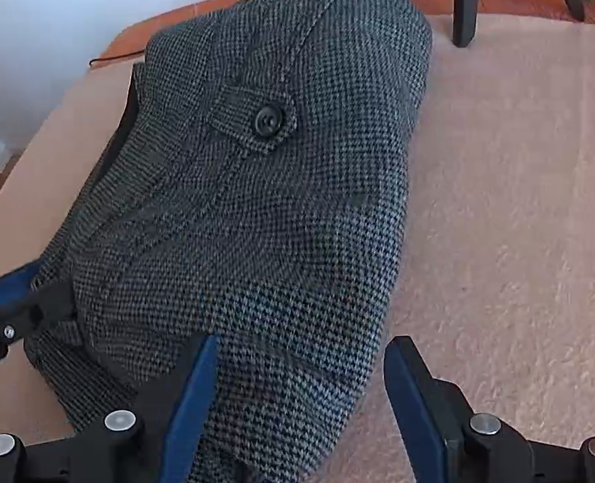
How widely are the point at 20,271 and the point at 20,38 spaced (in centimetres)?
70.4

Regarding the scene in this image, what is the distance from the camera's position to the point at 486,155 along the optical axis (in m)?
0.189

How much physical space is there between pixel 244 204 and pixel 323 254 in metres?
0.046

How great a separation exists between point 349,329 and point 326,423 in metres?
0.033

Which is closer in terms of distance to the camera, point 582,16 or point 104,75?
point 582,16

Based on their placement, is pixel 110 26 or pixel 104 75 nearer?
pixel 104 75

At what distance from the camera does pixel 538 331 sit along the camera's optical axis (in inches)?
5.65

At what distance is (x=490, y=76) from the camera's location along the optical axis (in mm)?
211

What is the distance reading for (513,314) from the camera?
151 millimetres

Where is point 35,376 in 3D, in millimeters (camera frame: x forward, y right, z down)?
(235, -179, 94)

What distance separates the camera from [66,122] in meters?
0.412

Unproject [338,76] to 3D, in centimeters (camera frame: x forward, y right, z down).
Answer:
(17.8, 1.9, -7.5)

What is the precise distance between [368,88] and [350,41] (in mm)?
29

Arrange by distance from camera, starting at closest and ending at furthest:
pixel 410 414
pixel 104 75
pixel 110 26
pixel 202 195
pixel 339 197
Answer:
pixel 410 414
pixel 339 197
pixel 202 195
pixel 104 75
pixel 110 26

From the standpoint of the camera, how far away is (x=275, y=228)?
15.8cm

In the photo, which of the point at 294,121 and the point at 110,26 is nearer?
the point at 294,121

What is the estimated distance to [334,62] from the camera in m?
0.180

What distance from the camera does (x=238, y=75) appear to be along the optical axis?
0.201m

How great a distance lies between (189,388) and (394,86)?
0.507 feet

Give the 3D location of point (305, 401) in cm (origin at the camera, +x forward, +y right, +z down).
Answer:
(12.7, 0.3, 5.1)

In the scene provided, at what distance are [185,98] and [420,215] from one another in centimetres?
14.0

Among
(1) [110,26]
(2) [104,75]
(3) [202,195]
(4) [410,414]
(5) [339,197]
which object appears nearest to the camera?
(4) [410,414]

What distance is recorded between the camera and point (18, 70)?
0.740 m
